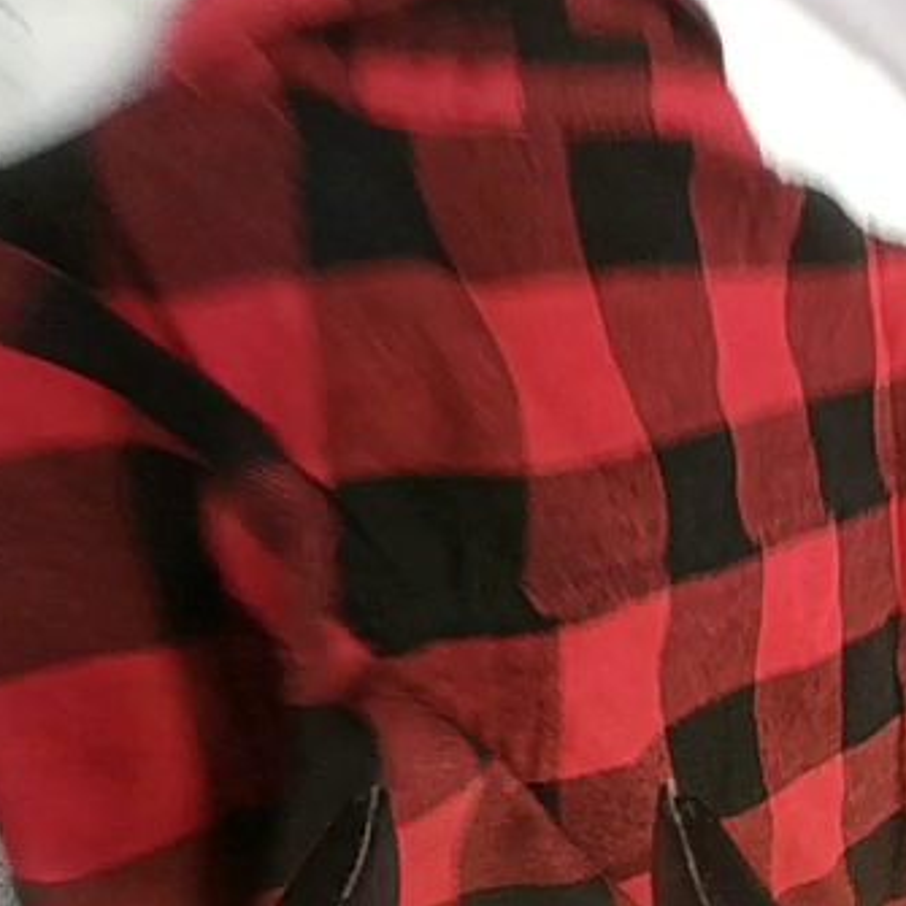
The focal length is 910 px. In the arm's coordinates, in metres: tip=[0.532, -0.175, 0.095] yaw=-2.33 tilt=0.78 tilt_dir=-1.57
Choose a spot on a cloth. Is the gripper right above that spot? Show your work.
Cloth: at (407, 412)
Spot straight below the gripper: (276, 682)
Error right in the picture ≈ 0.023 m
Error up in the picture ≈ 0.050 m
Picture right, in the arm's axes = (cos(yaw), sin(yaw)) = (cos(-2.33), sin(-2.33)) = (-0.688, -0.725)
Picture up, in the arm's axes = (-sin(yaw), cos(yaw)) = (0.725, -0.688)
Move = error right × picture right + error up × picture up = 0.023 × (-0.688, -0.725) + 0.050 × (0.725, -0.688) = (0.020, -0.051) m
Goal = tip + move = (0.532, -0.175) + (0.020, -0.051) = (0.552, -0.226) m
Distance to move = √(0.020² + (-0.051)²) = 0.055 m
Lined up (within 0.02 m)? 0.055 ≥ 0.02, so no
